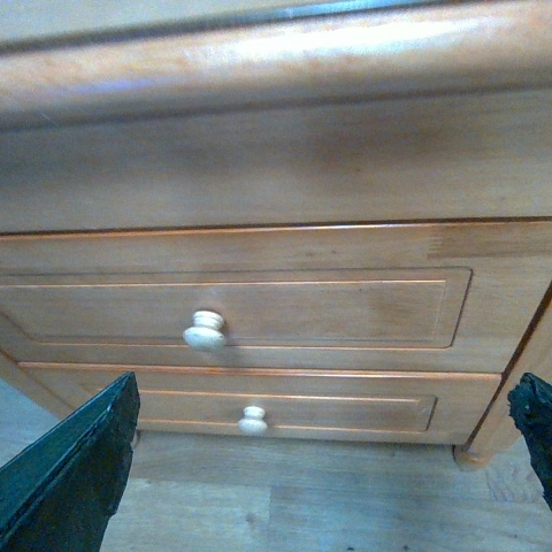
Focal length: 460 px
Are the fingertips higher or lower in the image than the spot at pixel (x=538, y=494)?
Higher
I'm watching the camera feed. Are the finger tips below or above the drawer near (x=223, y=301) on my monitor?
Below
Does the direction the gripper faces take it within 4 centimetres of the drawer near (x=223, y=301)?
No
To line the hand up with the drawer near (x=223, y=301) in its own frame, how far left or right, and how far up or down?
Left: 4.1 centimetres, then down: 7.0 centimetres
